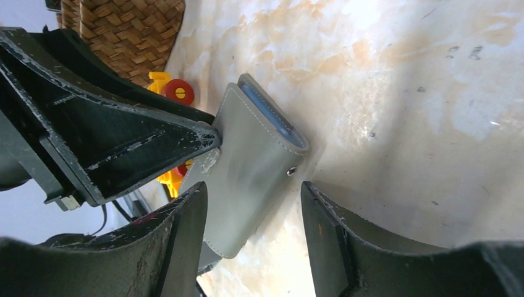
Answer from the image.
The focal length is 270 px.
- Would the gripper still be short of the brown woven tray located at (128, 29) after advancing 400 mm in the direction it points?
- No.
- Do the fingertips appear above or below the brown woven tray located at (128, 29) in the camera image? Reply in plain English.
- In the camera image, the fingertips are below the brown woven tray located at (128, 29).
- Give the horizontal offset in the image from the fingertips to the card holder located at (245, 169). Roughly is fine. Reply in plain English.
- The arm's lateral step to align the jaws with the card holder is 6 mm left.
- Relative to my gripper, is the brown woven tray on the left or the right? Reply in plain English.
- The brown woven tray lies to the gripper's left.
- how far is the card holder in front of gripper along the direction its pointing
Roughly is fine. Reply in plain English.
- The card holder lies ahead of the gripper tips, along the gripper axis, by 15 mm.
